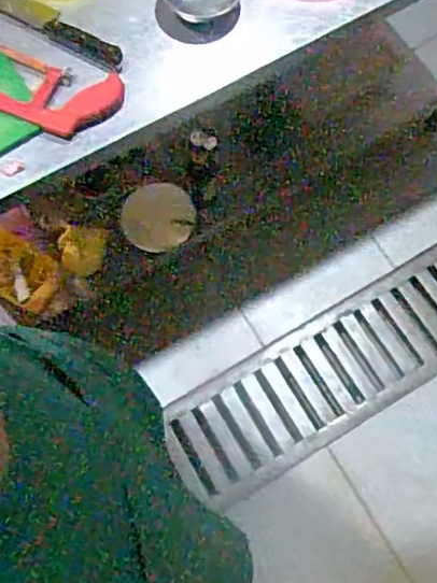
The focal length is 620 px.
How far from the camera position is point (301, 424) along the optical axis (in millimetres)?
1522

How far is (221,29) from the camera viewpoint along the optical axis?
2.796 ft

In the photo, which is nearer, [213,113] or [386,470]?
[213,113]

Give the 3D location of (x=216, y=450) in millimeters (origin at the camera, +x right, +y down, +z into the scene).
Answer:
(-5, 376, 1518)

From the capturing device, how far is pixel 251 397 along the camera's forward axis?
154.2 centimetres

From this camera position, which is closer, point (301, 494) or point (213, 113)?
point (213, 113)

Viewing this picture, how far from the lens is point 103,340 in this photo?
0.818 m

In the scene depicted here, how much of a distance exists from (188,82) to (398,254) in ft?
3.112

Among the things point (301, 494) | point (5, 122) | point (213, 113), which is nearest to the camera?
point (5, 122)

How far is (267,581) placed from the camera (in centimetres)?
145.3

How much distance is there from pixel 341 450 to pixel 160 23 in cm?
105.0

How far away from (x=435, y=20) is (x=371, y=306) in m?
0.695

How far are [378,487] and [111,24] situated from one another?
1.139 meters

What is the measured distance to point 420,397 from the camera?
5.007ft

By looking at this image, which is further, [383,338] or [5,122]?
[383,338]

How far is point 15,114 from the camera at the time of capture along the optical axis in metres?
0.813

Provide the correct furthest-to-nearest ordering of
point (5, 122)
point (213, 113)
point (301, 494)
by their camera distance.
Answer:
point (301, 494) → point (213, 113) → point (5, 122)

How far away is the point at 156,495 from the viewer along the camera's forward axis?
71.4 cm

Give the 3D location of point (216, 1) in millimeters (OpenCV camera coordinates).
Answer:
(-2, -404, 846)

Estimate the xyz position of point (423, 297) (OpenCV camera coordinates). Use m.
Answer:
(0.523, 0.013, 1.611)

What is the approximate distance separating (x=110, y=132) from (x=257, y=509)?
3.275ft

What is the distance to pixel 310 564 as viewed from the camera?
4.739 feet

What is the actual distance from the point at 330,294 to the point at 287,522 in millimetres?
555
